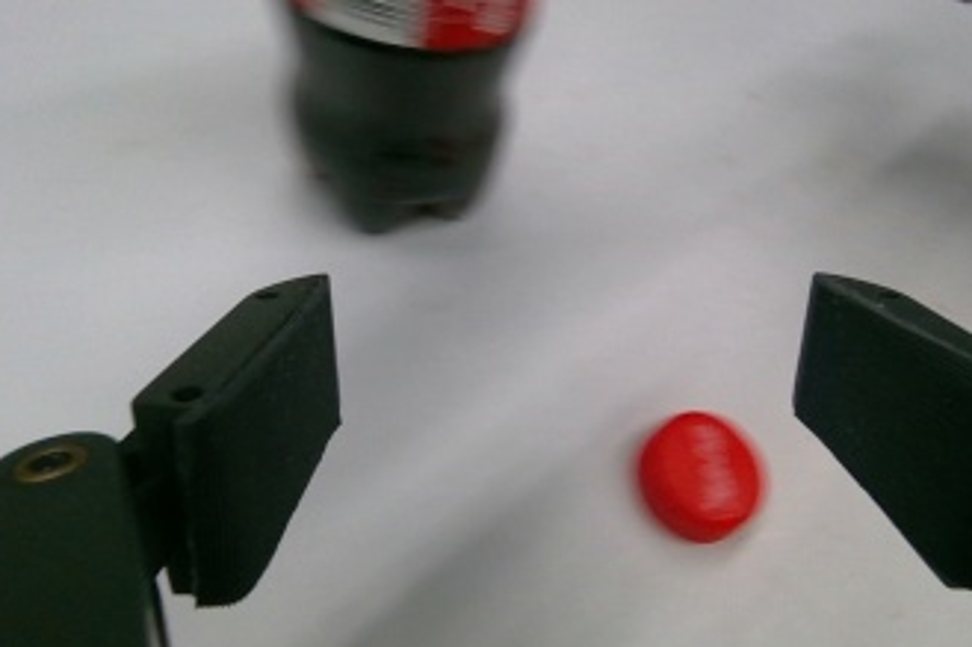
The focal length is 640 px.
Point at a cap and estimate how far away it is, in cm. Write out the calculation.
Pixel: (701, 477)
Edge pixels: (659, 424), (737, 528)
Apparent size = √((737 − 659)² + (528 − 424)²) = 130 px
Actual size ≈ 3.1 cm
Distance from the camera = focal length × actual size ÷ apparent size = 640 × 3.1 ÷ 130 = 15.3 cm
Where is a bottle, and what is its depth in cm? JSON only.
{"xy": [394, 116], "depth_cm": 15.6}
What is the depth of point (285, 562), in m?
0.136
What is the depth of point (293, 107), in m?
0.169
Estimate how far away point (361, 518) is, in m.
0.144
